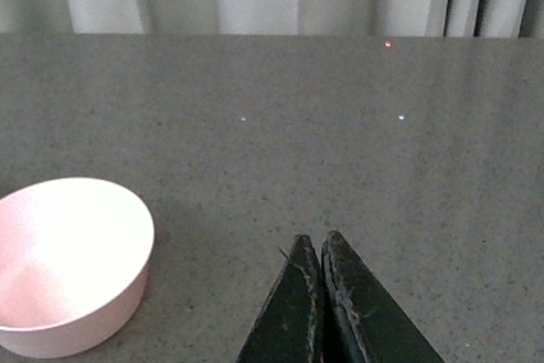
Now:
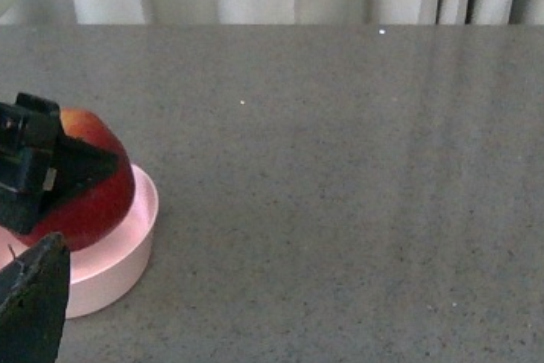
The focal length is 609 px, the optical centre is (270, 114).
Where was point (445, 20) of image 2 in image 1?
[453, 33]
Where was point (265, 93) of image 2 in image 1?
[267, 109]
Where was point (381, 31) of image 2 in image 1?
[387, 43]
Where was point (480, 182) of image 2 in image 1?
[492, 208]
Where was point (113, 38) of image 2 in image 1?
[110, 48]
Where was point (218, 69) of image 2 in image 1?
[218, 82]
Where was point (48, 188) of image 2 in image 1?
moved
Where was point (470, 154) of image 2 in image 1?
[481, 178]
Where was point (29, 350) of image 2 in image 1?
on the gripper
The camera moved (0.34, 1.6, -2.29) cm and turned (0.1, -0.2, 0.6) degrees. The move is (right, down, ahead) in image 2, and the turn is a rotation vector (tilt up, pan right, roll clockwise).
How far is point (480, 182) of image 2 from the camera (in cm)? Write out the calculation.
In image 1: (492, 208)
Lens distortion: small
With the camera's turn undone = (492, 208) rotated by (-0.1, 0.2, -0.6) degrees = (495, 207)
Shift in y = 207 - 182 = 25 px
Pixels from centre = 207 - 114 = 93 px
Depth = (focal length * move down - pixels from centre * move ahead) / shift = (609 * 1.6 - 93 * (-2.29)) / 25 = (974.4 - (-212.97)) / 25 = 1187.37 / 25 = 47.5 cm
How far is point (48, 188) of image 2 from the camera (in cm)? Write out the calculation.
In image 1: it moved, so can't triangulate
Depth by eye: about 31.9 cm
